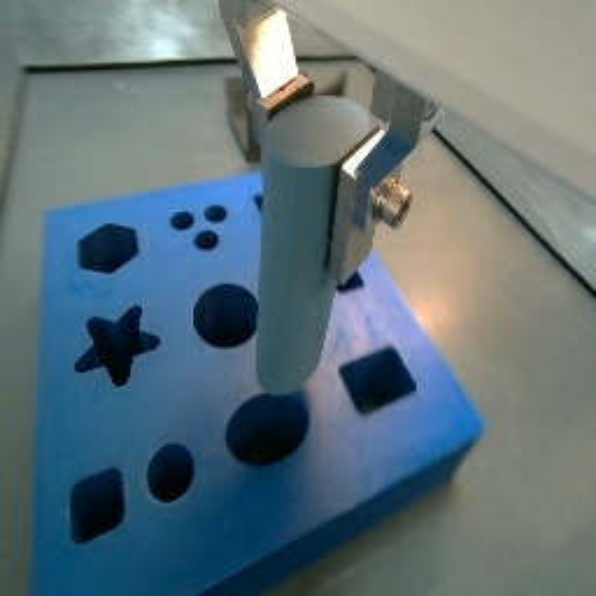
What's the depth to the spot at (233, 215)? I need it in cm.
29.2 cm
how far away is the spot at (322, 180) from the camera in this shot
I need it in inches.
4.6 in
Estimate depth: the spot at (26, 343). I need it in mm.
266 mm
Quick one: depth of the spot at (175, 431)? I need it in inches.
7.4 in
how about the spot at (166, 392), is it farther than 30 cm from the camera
no
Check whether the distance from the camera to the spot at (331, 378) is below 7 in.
no
